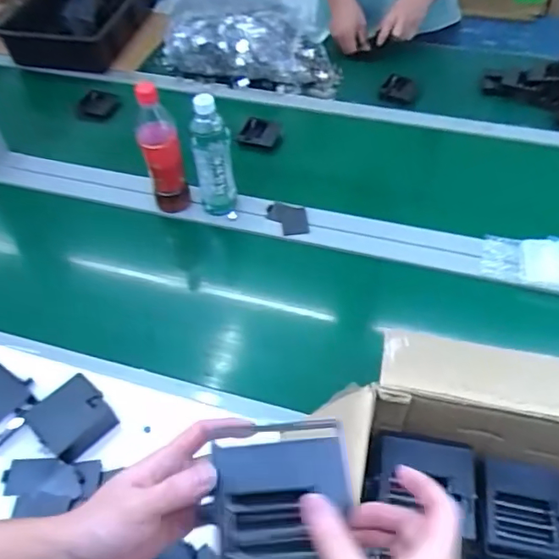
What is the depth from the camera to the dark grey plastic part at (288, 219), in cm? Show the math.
Edges: (266, 217), (307, 217)
Real span parallel to the image plane ≈ 7.3 cm
Span in the image = 307 - 266 = 41 px
Focal length ≈ 540 px
Depth = focal length * real span / span in the image = 540 * 7.3 / 41 = 96.1 cm
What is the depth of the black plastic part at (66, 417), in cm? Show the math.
Edges: (42, 443), (101, 392)
Real span parallel to the image plane ≈ 10.4 cm
Span in the image = sqrt((101 - 42)^2 + (443 - 392)^2) = 78 px
Depth = focal length * real span / span in the image = 540 * 10.4 / 78 = 72.0 cm
